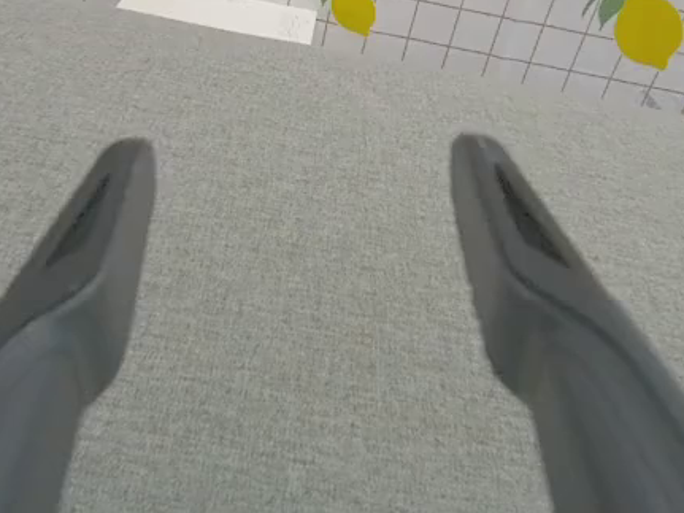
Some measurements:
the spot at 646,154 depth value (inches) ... 14.5
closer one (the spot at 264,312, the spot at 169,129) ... spot at 264,312
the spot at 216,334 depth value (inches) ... 9.3
